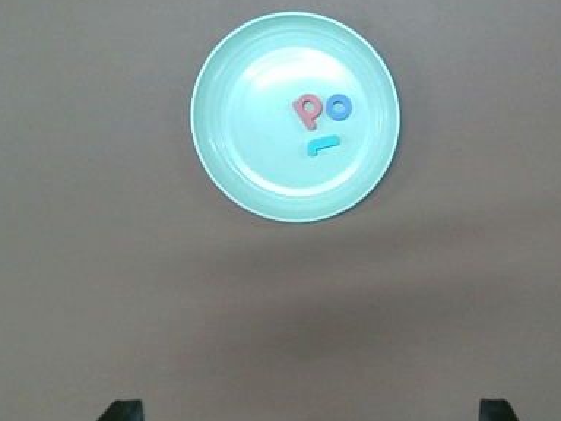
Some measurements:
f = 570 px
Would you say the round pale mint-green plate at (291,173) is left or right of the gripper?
left

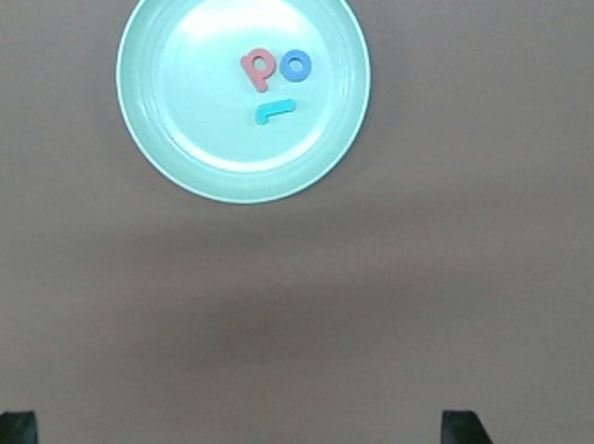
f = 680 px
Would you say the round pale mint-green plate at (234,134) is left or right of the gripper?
left

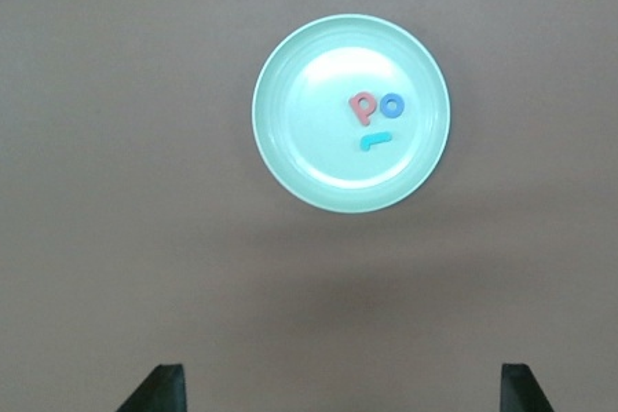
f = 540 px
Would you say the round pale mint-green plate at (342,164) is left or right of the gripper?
left

